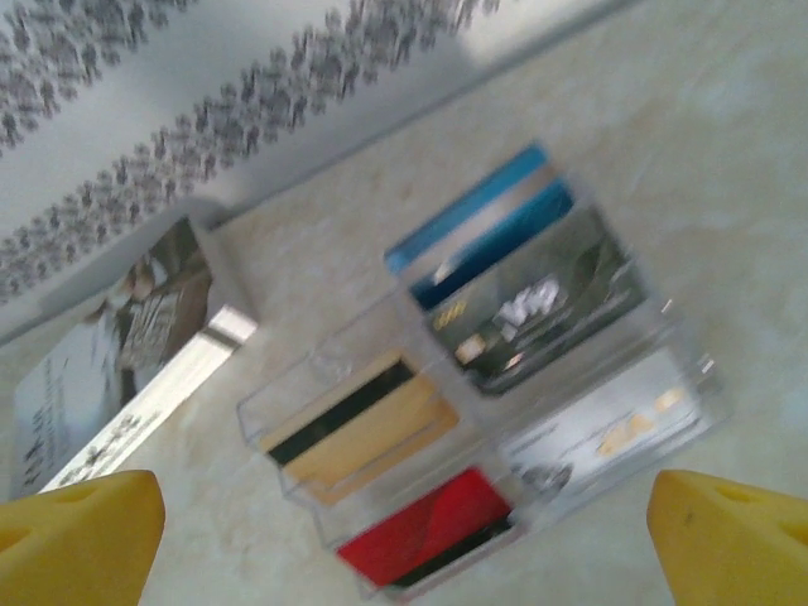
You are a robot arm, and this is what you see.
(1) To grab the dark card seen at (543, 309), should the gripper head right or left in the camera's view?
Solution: right
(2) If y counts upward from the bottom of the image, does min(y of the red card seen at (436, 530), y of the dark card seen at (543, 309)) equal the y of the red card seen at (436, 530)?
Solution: yes
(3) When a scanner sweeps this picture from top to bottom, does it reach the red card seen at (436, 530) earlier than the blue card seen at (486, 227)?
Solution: no
